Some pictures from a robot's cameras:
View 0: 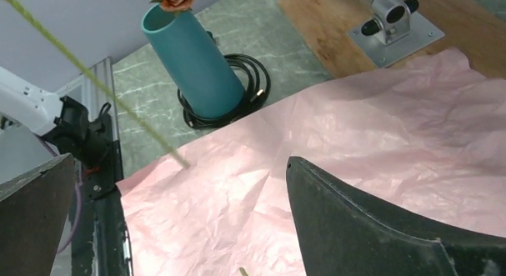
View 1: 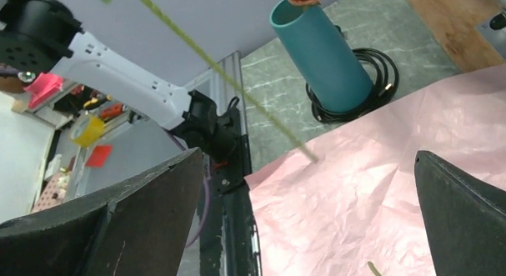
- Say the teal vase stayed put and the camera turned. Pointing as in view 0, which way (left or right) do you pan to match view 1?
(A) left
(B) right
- A
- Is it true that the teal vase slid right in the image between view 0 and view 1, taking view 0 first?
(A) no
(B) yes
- B
